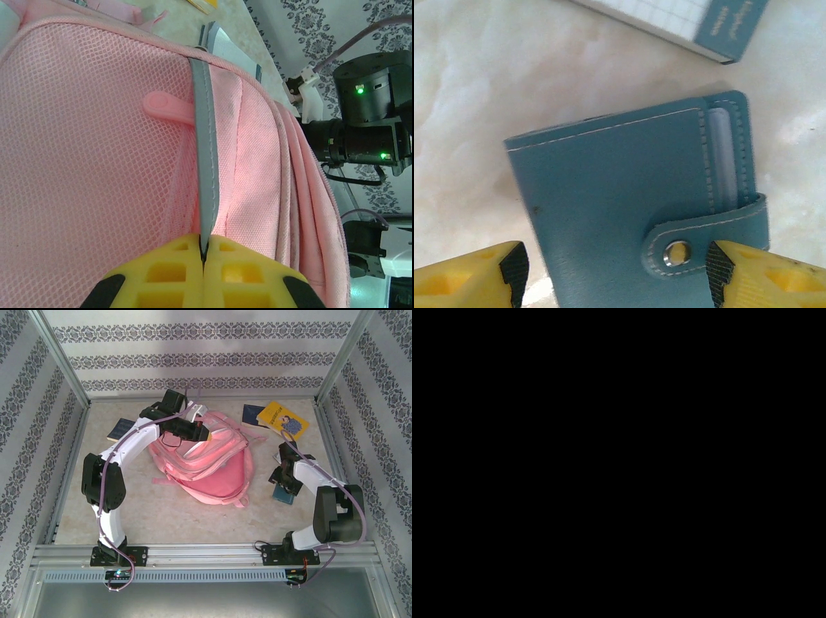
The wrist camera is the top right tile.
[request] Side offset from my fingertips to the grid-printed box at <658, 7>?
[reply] right by 12 millimeters
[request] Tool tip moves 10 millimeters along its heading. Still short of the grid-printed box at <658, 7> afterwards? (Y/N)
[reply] Y
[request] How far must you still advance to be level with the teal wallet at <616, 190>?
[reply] 5 millimeters
